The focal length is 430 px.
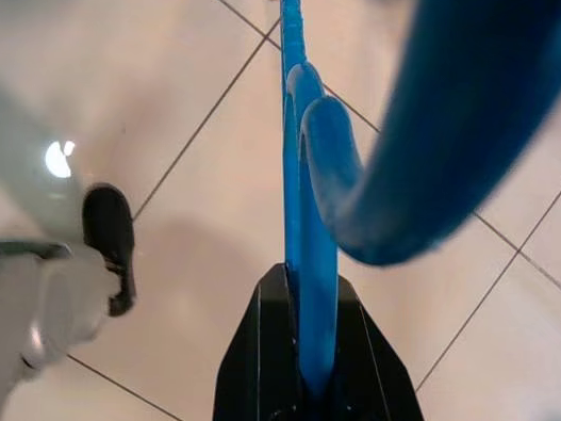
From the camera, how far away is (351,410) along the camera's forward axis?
0.064 m

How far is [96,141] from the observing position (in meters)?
0.599

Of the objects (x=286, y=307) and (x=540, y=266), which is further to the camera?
(x=540, y=266)

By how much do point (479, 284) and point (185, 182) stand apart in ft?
1.770

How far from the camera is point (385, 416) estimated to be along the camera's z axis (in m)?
0.064

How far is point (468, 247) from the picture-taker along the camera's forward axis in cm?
75.8

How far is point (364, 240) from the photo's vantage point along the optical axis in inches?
2.19

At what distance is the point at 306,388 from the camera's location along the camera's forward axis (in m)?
0.071

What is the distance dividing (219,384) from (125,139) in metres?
0.593

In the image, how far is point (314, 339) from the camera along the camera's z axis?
7.0 centimetres

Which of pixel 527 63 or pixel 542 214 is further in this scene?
pixel 542 214

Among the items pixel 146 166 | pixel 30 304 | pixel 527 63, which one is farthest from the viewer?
pixel 146 166

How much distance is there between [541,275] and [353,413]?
858 mm

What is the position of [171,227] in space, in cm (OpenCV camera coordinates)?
(-16.5, 2.6, 64.3)

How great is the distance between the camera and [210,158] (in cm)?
64.2

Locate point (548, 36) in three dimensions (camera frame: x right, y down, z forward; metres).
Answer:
(0.027, -0.018, 0.045)

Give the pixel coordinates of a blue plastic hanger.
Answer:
(455, 107)
